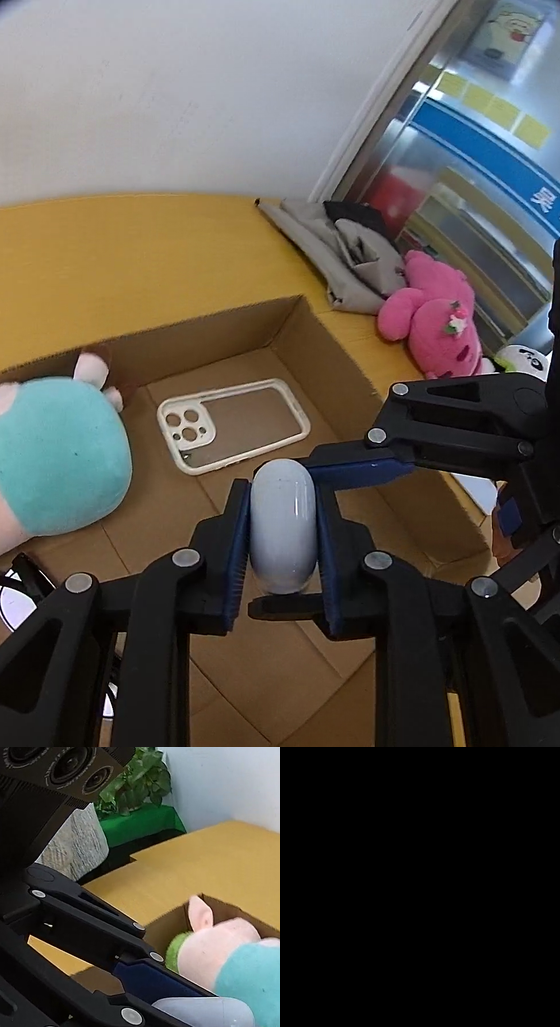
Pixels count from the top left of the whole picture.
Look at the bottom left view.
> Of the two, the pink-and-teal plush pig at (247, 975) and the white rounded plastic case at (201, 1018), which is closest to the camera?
The white rounded plastic case, I think.
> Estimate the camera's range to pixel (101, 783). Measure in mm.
Close to 130 mm.
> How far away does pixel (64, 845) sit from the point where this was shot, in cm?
64.8 cm from the camera.
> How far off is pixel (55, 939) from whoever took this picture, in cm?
That's 12.7 cm.
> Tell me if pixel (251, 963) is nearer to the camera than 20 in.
yes
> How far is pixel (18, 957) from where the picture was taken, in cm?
7.3 cm, roughly.
